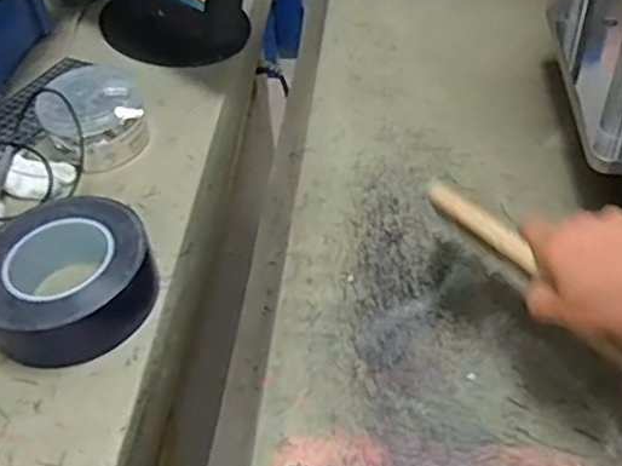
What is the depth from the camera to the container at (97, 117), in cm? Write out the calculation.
Opposite edges: (70, 69), (119, 167)
Physical size parallel to the image plane ≈ 11.1 cm
Size in the image = √((119 − 70)² + (167 − 69)²) = 110 px
Focal length ≈ 690 px
Distance from the camera = focal length × physical size / size in the image = 690 × 11.1 / 110 = 69.6 cm
